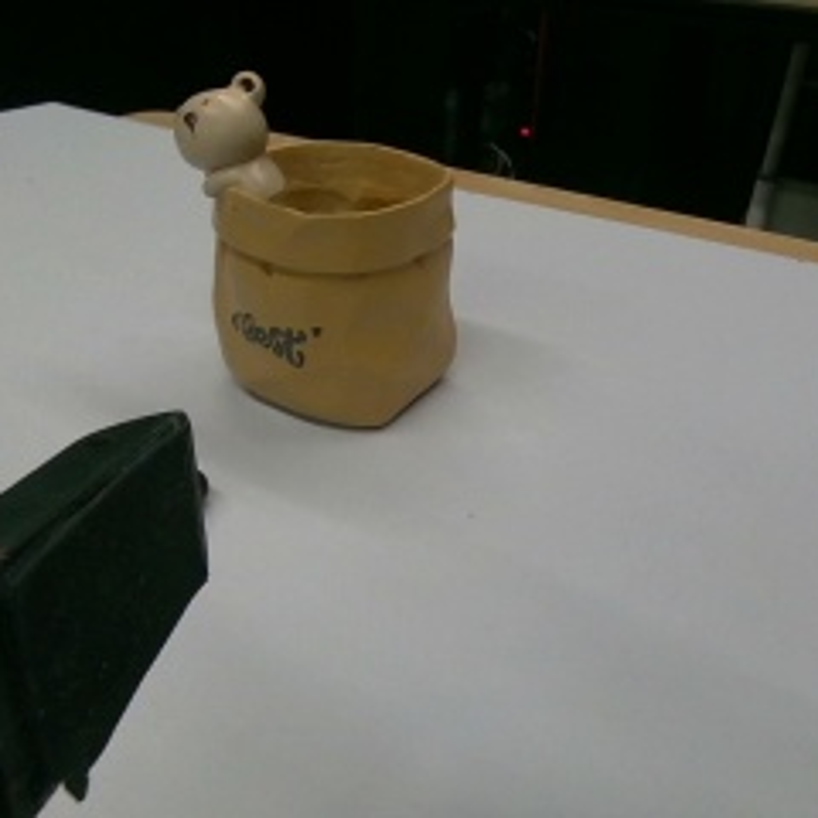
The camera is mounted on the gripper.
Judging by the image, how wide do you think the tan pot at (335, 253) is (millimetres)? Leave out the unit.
76

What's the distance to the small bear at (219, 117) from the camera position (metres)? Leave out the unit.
0.215

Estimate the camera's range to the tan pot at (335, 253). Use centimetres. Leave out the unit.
21.4

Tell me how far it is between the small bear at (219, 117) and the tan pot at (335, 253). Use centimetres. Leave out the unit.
5.3

